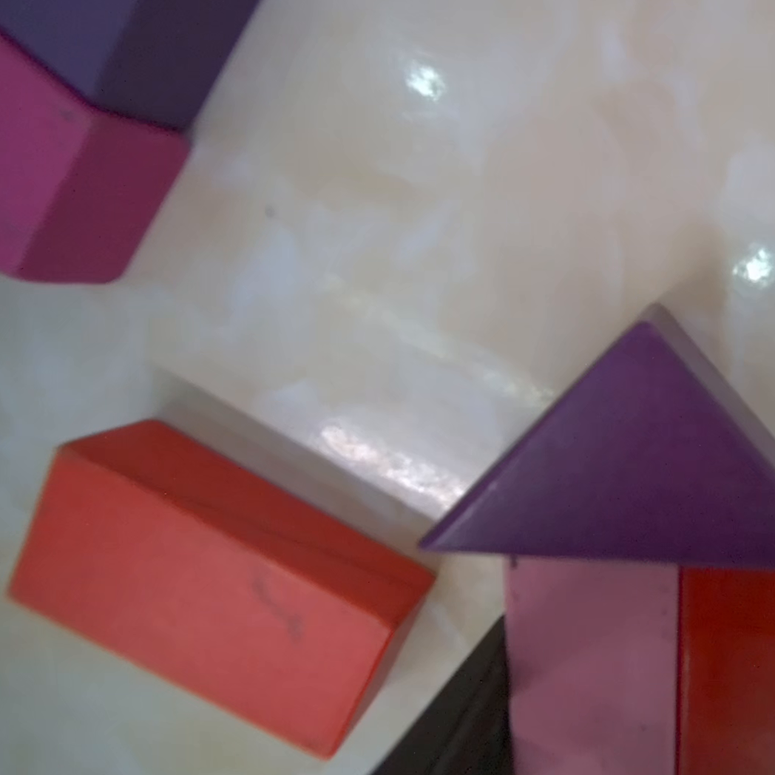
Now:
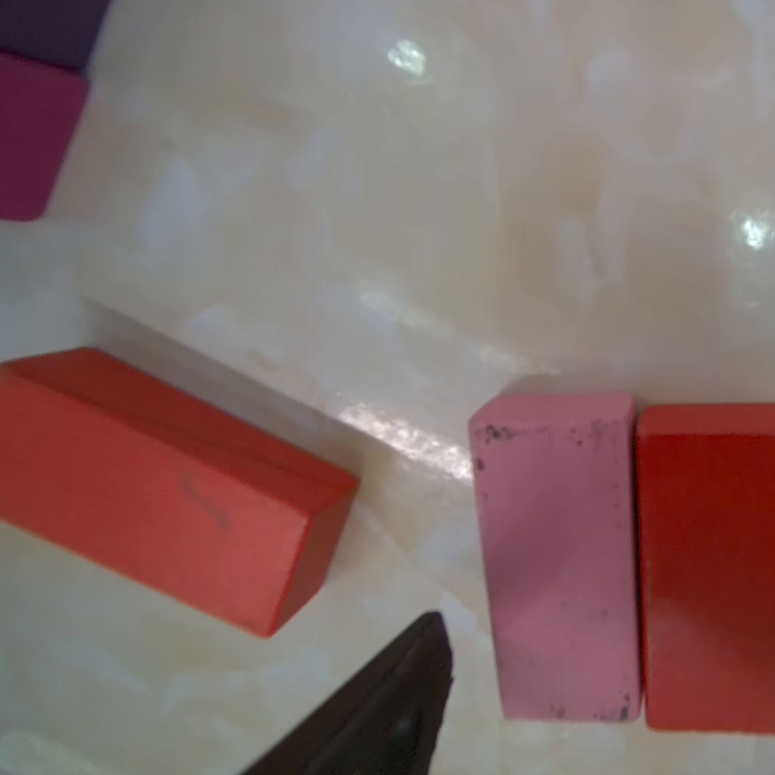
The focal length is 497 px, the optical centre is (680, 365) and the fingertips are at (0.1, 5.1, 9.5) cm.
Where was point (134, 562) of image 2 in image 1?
[182, 667]
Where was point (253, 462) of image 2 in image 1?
[328, 559]
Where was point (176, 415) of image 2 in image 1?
[246, 501]
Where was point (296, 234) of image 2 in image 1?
[397, 311]
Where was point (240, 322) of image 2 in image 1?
[325, 400]
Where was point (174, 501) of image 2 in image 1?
[238, 602]
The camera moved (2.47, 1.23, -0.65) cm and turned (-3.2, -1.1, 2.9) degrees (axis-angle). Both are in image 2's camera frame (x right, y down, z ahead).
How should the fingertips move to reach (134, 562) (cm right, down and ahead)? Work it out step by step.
Match in image 1: (182, 667)
Lens distortion: small
Without the rotation = (182, 667) rotated by (3.2, 1.1, -2.9) degrees = (231, 648)
Shift in x = 231 - 134 = 97 px
Pixels from centre = 231 - 680 = -449 px
Depth = (focal length × move right - pixels from centre × move ahead) / shift = (497 × 2.47 - (-449) × (-0.65)) / 97 = (1227.59 - 291.85) / 97 = 935.74 / 97 = 9.6 cm
Right of the camera ≈ -10.5 cm
Down from the camera ≈ 3.6 cm
From the fingertips = (right, down, depth) - fingertips = (-10.5, 3.6, 9.6) - (0.1, 5.1, 9.5) = (-10.6, -1.5, 0.1) cm
Between the fingers? no
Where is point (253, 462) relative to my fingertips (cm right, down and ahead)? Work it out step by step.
Match in image 1: (328, 559)
Lens distortion: small
Without the rotation = (328, 559) rotated by (3.2, 1.1, -2.9) degrees = (358, 542)
Shift in x = 358 - 253 = 105 px
Pixels from centre = 358 - 680 = -322 px
Depth = (focal length × move right - pixels from centre × move ahead) / shift = (497 × 2.47 - (-322) × (-0.65)) / 105 = (1227.59 - 209.3) / 105 = 1018.29 / 105 = 9.7 cm
Right of the camera = (x - centre x) × depth / focal length = (253 - 680) × 9.7 / 497 = -8.3 cm
Down from the camera = (y - centre y) × depth / focal length = (462 - 365) × 9.7 / 497 = 1.9 cm
From the fingertips = (right, down, depth) - fingertips = (-8.3, 1.9, 9.7) - (0.1, 5.1, 9.5) = (-8.4, -3.2, 0.2) cm
Between the fingers? no
